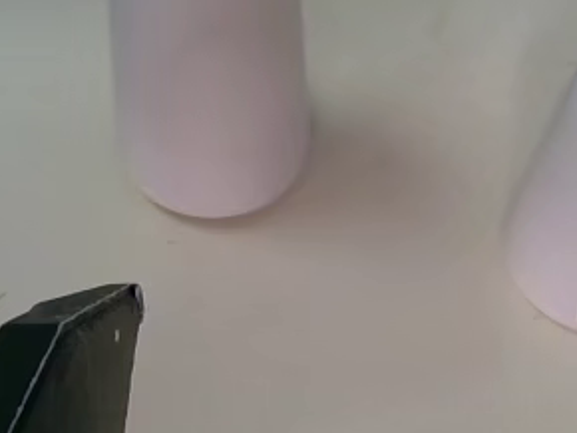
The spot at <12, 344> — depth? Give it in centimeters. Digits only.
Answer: 7.4
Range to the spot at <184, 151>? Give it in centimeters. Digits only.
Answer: 29.3
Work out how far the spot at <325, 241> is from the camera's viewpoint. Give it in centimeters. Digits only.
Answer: 32.6
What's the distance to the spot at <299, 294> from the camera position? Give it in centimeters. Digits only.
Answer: 31.1
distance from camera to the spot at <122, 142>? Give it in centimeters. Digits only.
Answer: 31.8
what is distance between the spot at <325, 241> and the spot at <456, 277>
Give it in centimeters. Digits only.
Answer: 5.6
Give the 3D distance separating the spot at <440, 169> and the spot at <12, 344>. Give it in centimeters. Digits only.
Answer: 29.5
